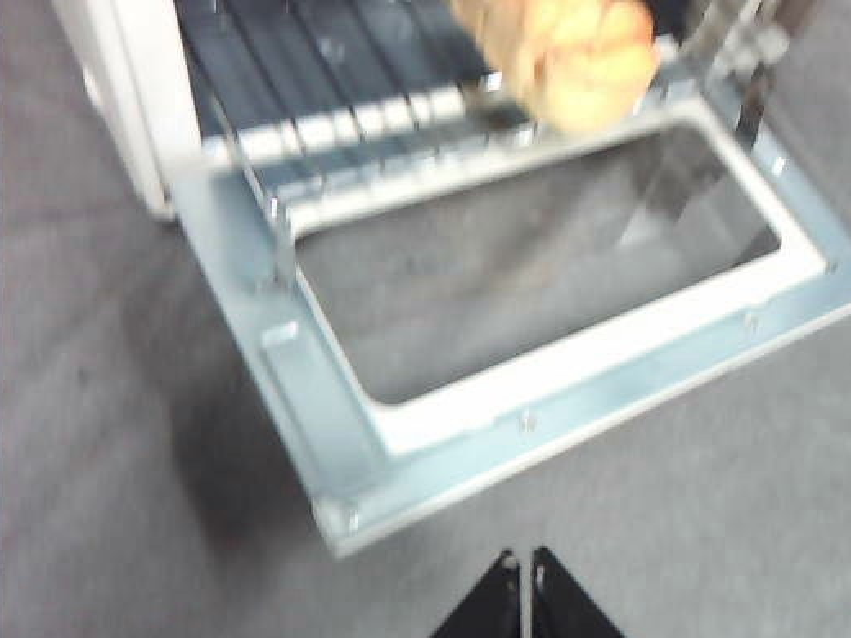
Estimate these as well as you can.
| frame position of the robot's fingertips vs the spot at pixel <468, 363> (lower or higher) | lower |
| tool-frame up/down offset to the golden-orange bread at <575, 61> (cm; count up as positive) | +9.1 |
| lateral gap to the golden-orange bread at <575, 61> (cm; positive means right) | +1.8 |
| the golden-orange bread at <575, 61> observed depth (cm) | 28.3 |
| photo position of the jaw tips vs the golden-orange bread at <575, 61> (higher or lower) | lower |
